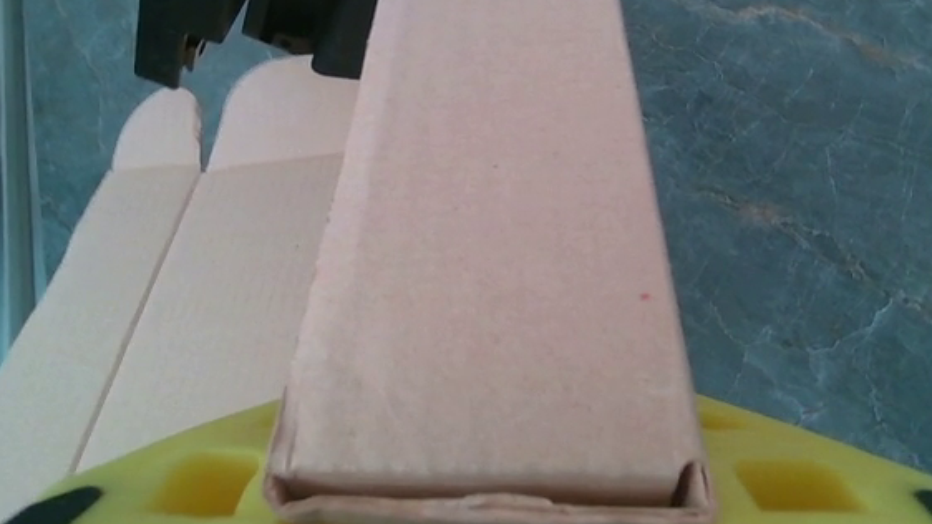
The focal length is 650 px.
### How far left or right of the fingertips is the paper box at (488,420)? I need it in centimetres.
Left 0.2 centimetres

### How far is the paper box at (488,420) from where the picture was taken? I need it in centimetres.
Approximately 5.9 centimetres

